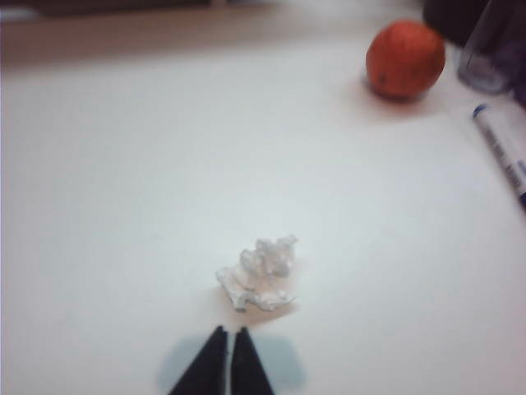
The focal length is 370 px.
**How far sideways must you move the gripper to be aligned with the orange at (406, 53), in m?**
0.136 meters to the right, roughly.

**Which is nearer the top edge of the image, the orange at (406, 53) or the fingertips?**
The orange at (406, 53) is nearer the top of the image than the fingertips.

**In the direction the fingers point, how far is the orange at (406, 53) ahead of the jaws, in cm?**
The orange at (406, 53): 32.0 centimeters.

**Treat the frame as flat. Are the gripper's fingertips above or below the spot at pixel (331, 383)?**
In the frame, the gripper's fingertips are above the spot at pixel (331, 383).

